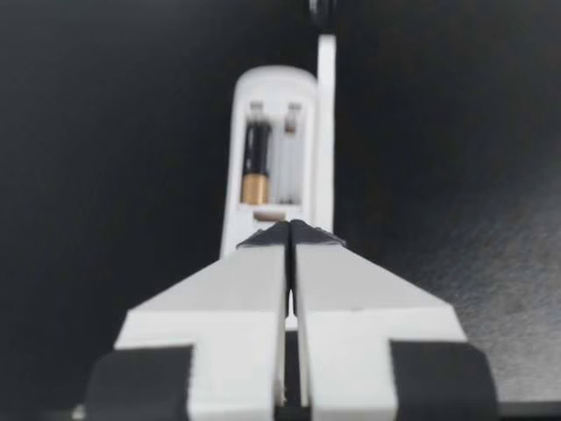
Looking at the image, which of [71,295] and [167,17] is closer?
[71,295]

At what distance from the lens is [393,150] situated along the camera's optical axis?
30.2 centimetres

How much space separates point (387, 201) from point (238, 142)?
0.082m

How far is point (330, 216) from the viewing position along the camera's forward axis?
0.932 ft

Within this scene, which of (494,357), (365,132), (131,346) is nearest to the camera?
(131,346)

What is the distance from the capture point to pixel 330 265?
88 millimetres

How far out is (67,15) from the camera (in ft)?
1.111

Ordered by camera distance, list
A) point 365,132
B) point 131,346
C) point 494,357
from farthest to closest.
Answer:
point 365,132, point 494,357, point 131,346

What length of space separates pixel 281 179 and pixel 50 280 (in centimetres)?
12.7

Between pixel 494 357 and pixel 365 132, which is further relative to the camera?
pixel 365 132

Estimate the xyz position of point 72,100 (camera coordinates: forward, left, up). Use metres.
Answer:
(0.317, 0.128, 0.061)

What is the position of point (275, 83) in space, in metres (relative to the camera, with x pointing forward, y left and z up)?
(0.291, 0.012, 0.064)

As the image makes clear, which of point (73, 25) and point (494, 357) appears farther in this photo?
point (73, 25)

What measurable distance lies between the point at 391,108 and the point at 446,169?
4.7 centimetres

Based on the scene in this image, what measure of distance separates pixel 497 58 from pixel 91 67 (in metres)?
0.236

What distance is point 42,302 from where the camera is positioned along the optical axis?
27.6 cm

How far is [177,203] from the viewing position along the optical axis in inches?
11.51

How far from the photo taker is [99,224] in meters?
0.289

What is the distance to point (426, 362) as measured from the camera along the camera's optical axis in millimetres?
58

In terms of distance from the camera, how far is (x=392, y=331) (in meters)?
0.063

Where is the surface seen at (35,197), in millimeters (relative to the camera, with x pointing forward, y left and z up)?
(296, 139, 5)

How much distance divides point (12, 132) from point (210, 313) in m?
0.291

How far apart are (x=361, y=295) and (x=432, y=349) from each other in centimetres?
1.4
